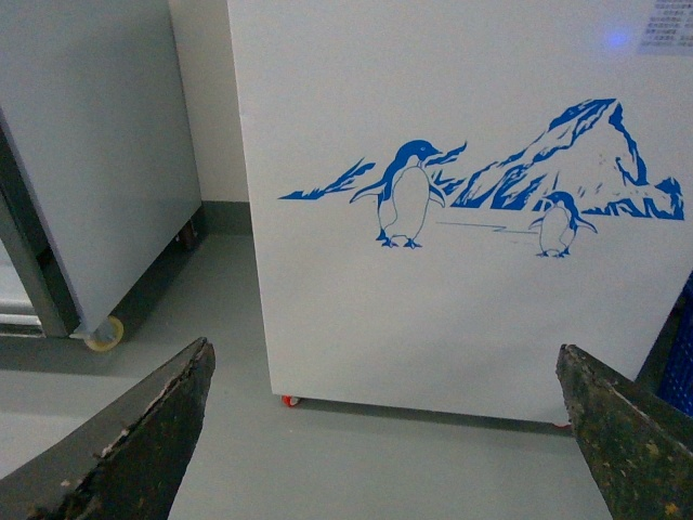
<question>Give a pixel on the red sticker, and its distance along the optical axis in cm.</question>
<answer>no red sticker visible</answer>
<question>The spot at <612, 161> is how far from the camera?</question>
<answer>40.8 cm</answer>
<question>what depth is the small red wheel at <289, 400> at</question>
<answer>69.1 cm</answer>
<question>Find the blue mountain. Give the pixel, then the depth in cm.</question>
<answer><585, 146>, 40.5 cm</answer>
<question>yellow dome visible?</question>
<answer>no</answer>
